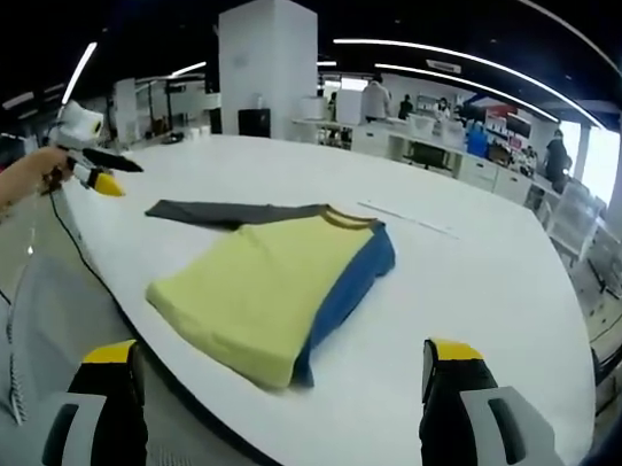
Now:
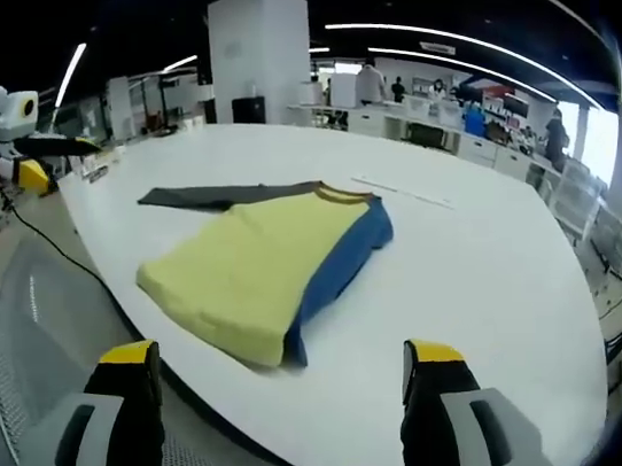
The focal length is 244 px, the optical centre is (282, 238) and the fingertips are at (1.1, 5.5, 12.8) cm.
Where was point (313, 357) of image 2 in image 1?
[320, 379]
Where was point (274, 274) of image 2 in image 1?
[284, 298]
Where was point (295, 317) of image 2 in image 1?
[305, 341]
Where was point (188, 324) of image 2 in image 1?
[201, 344]
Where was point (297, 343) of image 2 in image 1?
[306, 366]
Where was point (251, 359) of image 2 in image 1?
[263, 380]
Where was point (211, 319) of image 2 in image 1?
[224, 341]
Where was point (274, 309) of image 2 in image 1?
[285, 333]
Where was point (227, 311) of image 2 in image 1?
[239, 334]
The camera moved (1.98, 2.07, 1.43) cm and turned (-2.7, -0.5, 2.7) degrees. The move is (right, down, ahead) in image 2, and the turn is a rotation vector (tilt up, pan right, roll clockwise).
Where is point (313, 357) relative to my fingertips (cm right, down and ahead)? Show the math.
In image 1: (320, 379)
Lens distortion: too large to triangulate
Depth ≈ 22.9 cm
Right of the camera ≈ 3.3 cm
Down from the camera ≈ 12.4 cm
Offset = (right, down, depth) - fingertips = (3.3, 12.4, 22.9) - (1.1, 5.5, 12.8) = (2.2, 6.9, 10.1) cm
Between the fingers? no
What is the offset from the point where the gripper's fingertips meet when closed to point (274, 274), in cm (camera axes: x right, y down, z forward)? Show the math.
In image 1: (284, 298)
Lens distortion: small
With the camera's turn undone = (284, 298) rotated by (2.7, 0.5, -2.7) degrees = (289, 286)
Disparity in x = 289 - 274 = 15 px
Pixels from centre = 289 - 282 = 7 px
Depth = (focal length · move right - pixels from centre · move ahead) / disparity = (244 · 1.98 - 7 · 1.43) / 15 = (483.12 - 10.01) / 15 = 473.11 / 15 = 31.5 cm
Right of the camera ≈ -0.9 cm
Down from the camera ≈ 4.8 cm
Offset = (right, down, depth) - fingertips = (-0.9, 4.8, 31.5) - (1.1, 5.5, 12.8) = (-2.0, -0.7, 18.7) cm
Between the fingers? no
